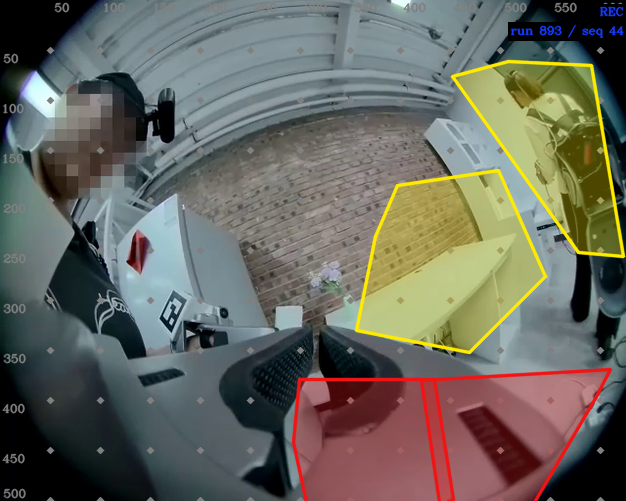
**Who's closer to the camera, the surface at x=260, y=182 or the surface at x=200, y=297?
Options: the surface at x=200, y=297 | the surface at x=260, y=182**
the surface at x=200, y=297

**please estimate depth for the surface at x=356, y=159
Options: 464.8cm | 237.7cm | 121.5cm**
121.5cm

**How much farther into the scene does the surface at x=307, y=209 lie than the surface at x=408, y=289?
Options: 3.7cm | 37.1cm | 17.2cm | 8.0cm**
37.1cm

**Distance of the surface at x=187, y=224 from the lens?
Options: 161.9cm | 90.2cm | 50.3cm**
50.3cm

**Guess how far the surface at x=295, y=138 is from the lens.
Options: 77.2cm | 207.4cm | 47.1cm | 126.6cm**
126.6cm

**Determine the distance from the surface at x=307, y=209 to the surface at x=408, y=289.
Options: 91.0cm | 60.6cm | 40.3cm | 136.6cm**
91.0cm

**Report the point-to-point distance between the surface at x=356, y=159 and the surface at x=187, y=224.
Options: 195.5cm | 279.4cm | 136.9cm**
136.9cm

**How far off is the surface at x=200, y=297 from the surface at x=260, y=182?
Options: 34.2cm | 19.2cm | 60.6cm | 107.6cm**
107.6cm

